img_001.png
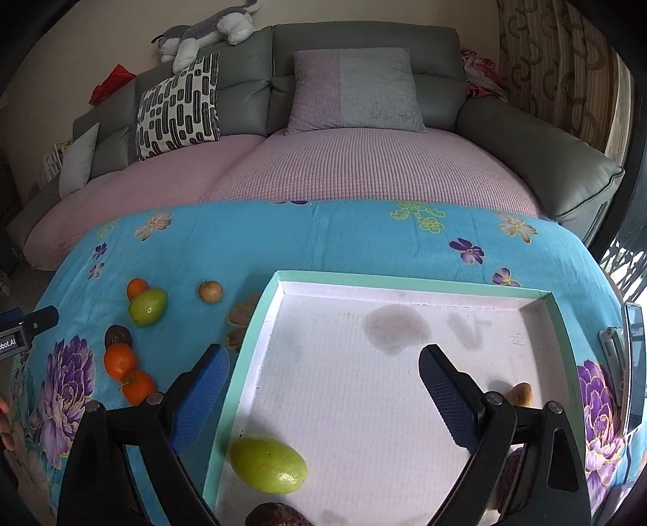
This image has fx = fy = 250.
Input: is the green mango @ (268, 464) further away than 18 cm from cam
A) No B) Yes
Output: A
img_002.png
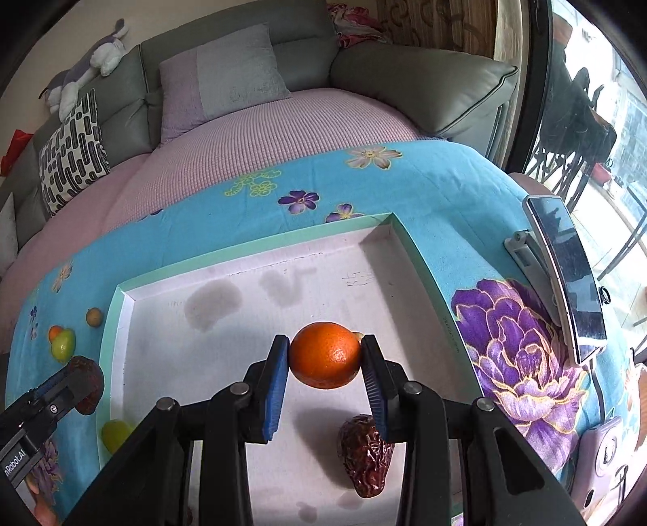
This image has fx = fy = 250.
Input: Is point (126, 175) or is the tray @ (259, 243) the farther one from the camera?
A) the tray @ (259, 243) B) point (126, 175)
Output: B
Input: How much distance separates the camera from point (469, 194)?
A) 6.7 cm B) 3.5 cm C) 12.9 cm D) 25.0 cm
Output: D
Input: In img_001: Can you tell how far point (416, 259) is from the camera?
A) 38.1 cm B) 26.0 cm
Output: B
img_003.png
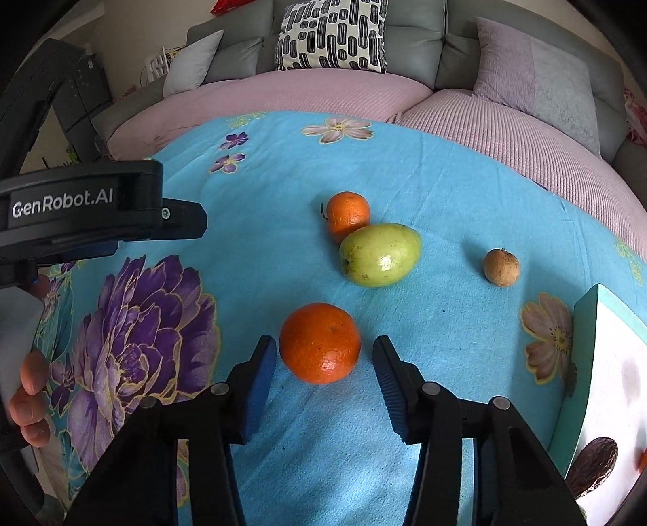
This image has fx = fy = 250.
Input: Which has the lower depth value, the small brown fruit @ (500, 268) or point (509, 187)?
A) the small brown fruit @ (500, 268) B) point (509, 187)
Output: A
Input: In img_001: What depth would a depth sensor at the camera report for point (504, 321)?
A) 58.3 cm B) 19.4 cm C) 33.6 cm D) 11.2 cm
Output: B
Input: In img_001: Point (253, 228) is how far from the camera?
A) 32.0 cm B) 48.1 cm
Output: A
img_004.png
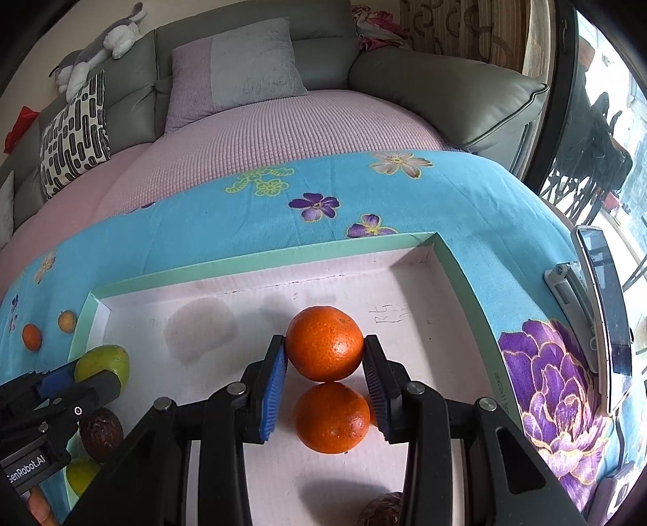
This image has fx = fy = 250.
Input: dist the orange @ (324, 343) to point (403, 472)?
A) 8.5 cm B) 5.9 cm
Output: A
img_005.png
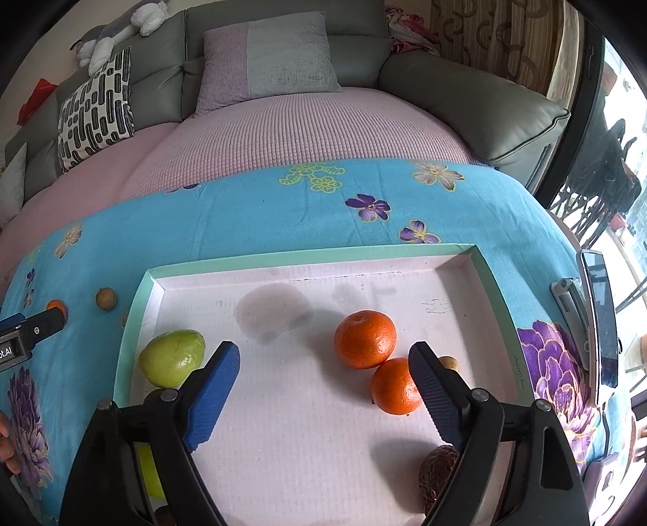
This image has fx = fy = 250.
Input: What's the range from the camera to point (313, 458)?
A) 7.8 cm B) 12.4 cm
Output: B
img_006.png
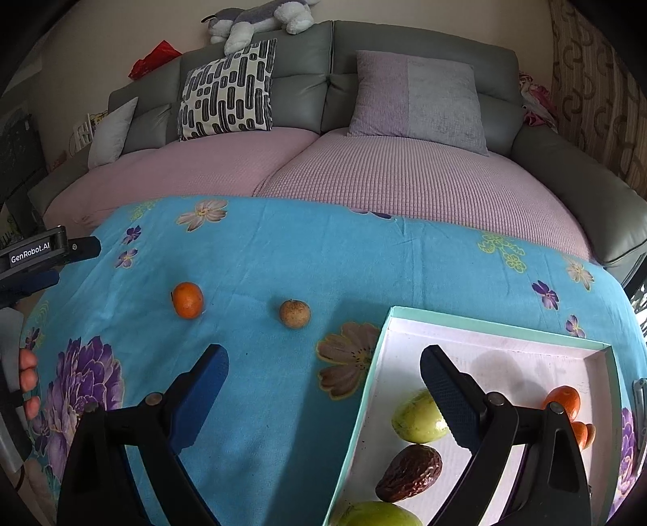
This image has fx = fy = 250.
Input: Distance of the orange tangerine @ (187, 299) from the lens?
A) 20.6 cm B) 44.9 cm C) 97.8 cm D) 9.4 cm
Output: A
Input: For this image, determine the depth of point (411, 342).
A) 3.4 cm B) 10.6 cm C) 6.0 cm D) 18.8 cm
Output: D
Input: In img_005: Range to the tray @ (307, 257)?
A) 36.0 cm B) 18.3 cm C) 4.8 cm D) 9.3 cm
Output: B
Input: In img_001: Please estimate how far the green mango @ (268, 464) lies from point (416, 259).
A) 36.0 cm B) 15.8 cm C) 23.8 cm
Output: C
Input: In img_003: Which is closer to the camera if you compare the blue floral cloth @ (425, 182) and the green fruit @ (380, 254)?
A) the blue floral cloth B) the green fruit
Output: B
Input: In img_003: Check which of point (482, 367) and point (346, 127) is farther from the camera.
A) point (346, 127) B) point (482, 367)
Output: A
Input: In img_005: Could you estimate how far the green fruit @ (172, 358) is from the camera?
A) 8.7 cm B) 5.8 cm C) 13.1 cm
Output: C
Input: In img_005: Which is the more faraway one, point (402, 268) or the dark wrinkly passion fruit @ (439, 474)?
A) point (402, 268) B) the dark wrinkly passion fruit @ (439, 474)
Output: A
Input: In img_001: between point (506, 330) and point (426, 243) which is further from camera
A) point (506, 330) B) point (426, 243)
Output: B
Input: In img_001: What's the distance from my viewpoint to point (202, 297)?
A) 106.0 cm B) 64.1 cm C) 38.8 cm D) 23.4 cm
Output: D
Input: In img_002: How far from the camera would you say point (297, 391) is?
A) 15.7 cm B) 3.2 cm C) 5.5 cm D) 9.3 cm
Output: A
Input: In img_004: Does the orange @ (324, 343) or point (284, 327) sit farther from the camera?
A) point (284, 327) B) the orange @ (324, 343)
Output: A
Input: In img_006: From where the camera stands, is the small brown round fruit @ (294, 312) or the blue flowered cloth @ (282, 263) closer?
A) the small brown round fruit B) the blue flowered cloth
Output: A
